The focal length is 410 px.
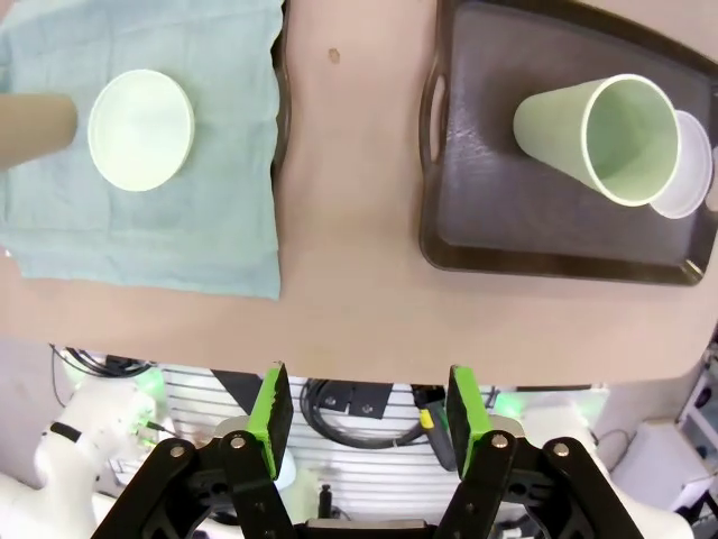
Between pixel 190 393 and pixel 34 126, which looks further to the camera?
pixel 190 393

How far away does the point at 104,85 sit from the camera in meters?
0.342

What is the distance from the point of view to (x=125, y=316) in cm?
45.2

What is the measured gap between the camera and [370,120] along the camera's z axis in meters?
0.369

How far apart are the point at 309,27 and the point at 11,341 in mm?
2177

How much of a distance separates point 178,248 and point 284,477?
1.602ft

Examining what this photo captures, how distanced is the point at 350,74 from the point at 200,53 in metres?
0.148

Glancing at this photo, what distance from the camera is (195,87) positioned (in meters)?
0.345

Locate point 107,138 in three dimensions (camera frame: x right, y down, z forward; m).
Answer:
(-0.243, -0.133, 0.325)

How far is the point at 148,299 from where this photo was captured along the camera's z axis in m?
0.443

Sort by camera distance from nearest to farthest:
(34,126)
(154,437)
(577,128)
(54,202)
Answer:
(577,128) → (34,126) → (54,202) → (154,437)

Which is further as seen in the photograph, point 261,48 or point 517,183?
point 517,183

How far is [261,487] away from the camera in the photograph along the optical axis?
3.31 inches

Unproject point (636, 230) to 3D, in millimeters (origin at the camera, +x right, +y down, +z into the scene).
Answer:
(323, -55, 400)

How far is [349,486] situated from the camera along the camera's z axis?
759 millimetres

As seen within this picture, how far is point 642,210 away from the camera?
0.391 meters

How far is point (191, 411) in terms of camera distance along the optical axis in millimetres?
687

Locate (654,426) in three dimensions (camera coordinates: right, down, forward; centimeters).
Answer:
(153.7, 77.4, 163.9)

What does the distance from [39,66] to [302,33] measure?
323 mm

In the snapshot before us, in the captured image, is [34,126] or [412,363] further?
[412,363]

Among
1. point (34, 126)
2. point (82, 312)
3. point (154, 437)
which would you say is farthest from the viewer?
point (154, 437)

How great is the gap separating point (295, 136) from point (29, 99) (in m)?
0.282

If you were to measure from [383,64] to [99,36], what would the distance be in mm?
308
